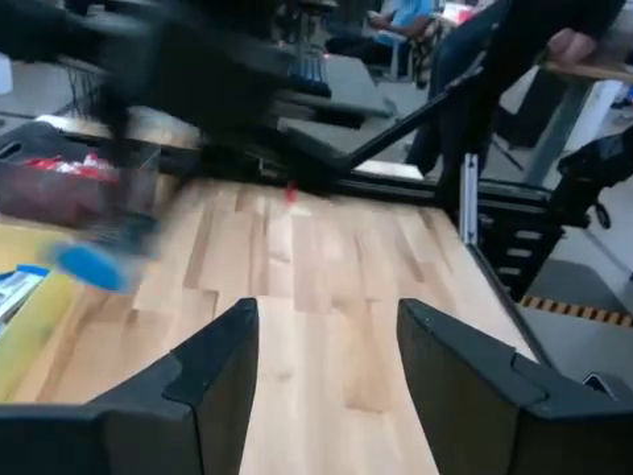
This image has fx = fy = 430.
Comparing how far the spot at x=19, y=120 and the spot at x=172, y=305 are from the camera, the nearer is the spot at x=172, y=305.
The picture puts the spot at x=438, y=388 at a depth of 84 millimetres.
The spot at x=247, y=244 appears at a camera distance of 571 millimetres.
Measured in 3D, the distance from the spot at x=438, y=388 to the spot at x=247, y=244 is 501 millimetres.
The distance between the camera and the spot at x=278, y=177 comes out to 710 millimetres.
